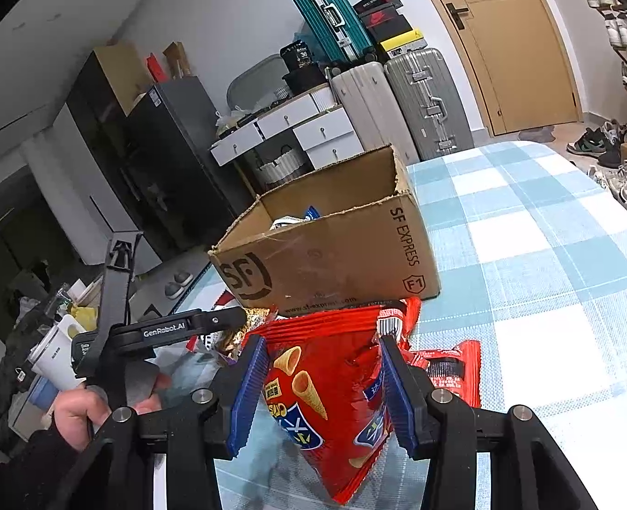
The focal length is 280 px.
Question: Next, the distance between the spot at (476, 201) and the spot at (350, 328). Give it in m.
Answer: 0.301m

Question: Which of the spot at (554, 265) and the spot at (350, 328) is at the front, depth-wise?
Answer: the spot at (350, 328)

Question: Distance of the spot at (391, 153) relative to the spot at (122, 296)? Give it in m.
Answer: 0.318m

